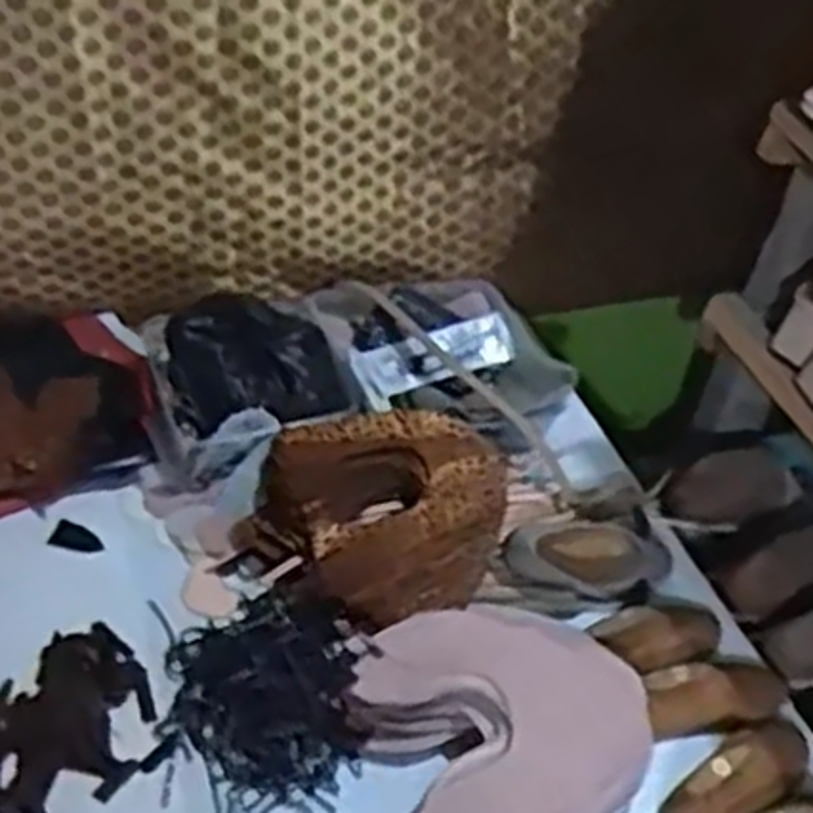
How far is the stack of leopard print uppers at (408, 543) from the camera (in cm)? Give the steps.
Opposite edges: (256, 515), (505, 515)
Real size: about 19.5 cm
Apparent size = 505 - 256 = 249 px
Focal length: about 1180 px
Depth = focal length * real size / apparent size = 1180 * 19.5 / 249 = 92.4 cm
